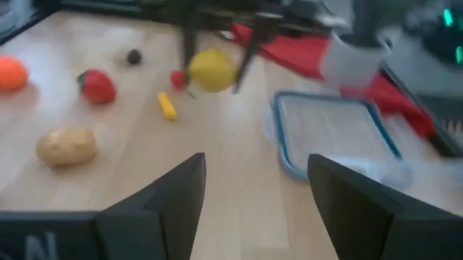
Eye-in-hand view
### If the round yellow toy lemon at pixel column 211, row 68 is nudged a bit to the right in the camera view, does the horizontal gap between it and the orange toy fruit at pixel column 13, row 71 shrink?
No

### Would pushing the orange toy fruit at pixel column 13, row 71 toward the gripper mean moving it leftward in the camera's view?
No

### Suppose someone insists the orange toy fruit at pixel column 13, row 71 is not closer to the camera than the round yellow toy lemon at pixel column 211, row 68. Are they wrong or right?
Right

